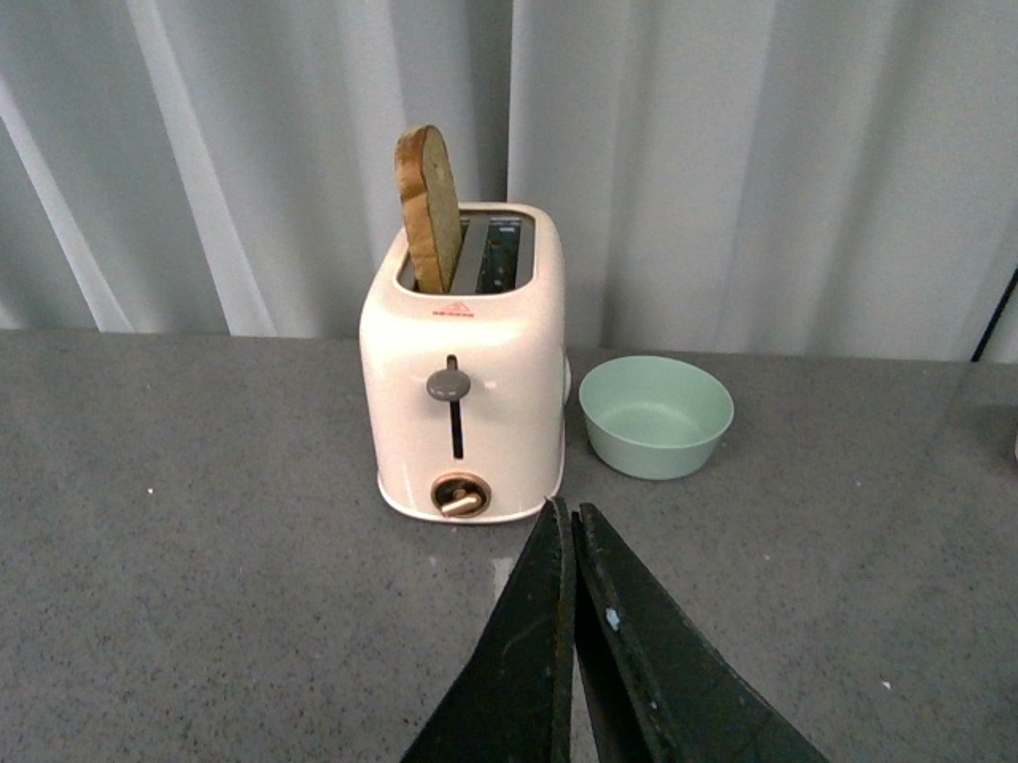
how wide the toaster is in cm? 12.3 centimeters wide.
How far back from the lens is the green bowl in cm? Roughly 55.9 centimeters.
So how long's the toaster in cm? Around 17.8 centimeters long.
